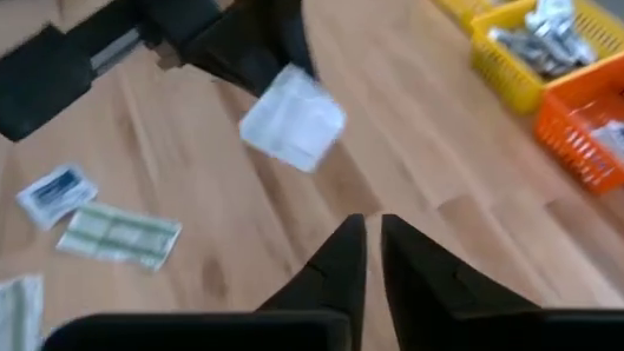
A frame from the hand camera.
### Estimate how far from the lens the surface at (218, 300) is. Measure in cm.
30.4

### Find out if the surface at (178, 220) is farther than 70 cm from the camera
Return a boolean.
false

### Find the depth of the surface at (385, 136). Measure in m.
0.385

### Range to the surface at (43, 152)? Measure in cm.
37.2

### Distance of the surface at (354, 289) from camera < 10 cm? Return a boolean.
true

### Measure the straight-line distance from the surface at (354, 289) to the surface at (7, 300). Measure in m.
0.343

